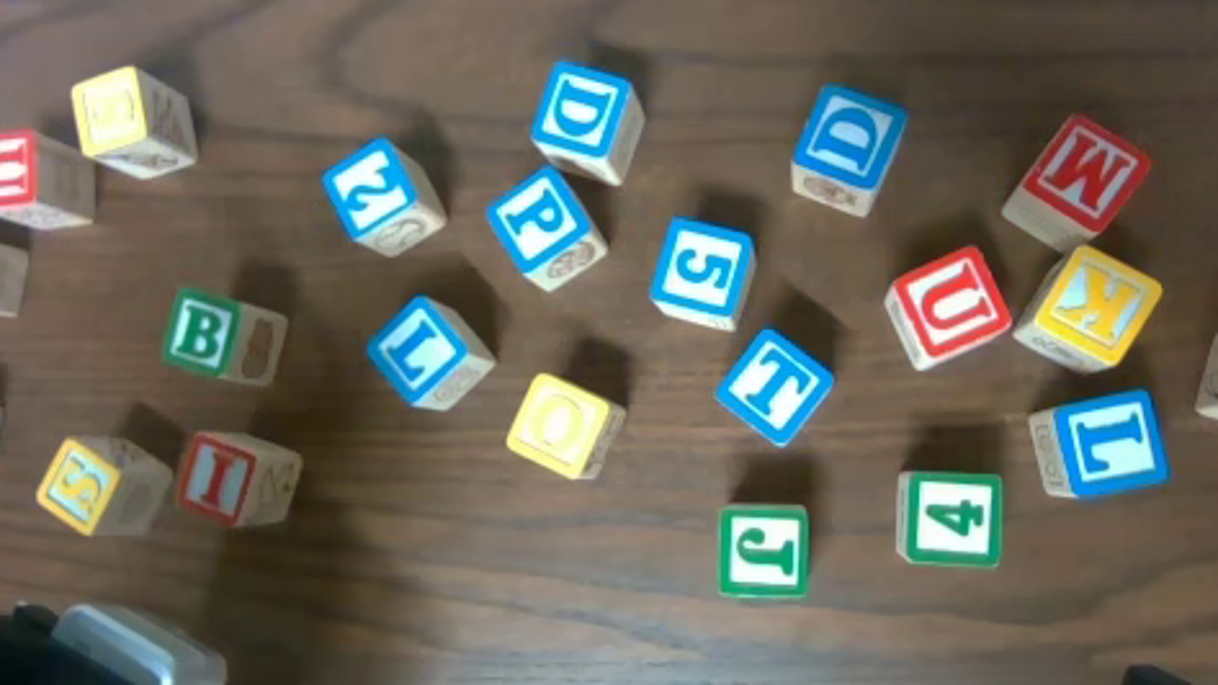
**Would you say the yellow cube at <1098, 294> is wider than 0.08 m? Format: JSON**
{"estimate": false}

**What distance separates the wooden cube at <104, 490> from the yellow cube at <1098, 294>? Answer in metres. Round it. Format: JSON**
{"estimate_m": 0.37}

